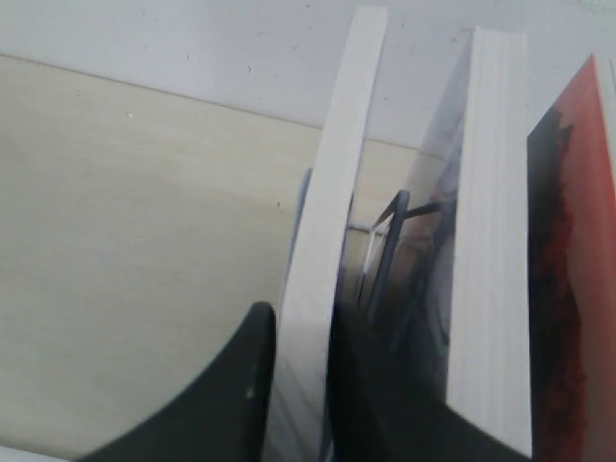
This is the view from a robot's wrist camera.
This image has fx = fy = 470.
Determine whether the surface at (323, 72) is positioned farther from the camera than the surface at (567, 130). Yes
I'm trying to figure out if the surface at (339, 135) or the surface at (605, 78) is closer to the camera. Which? The surface at (339, 135)
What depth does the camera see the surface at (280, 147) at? Around 39.9 cm
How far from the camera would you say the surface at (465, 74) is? Around 14.7 cm
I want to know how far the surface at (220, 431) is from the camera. Around 6.5 cm
